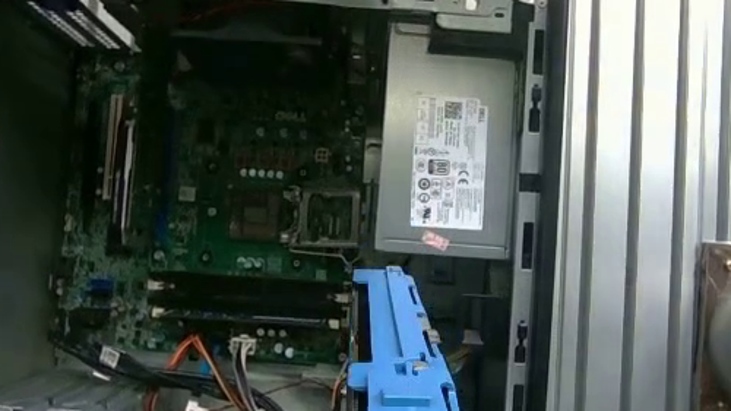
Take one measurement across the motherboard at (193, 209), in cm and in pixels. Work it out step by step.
Real span ~ 24.2 cm
Opposite edges: (66, 196), (358, 226)
Apparent span = sqrt((358 - 66)**2 + (226 - 196)**2) = 294 px
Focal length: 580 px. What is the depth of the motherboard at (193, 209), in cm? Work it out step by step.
Distance = focal length * real span / apparent span = 580 * 24.2 / 294 = 47.7 cm
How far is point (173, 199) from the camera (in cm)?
47.6
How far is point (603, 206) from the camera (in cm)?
50.4
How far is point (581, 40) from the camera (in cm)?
50.8
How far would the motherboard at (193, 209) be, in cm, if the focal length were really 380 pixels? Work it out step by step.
Distance = focal length * real span / apparent span = 380 * 24.2 / 294 = 31.3 cm
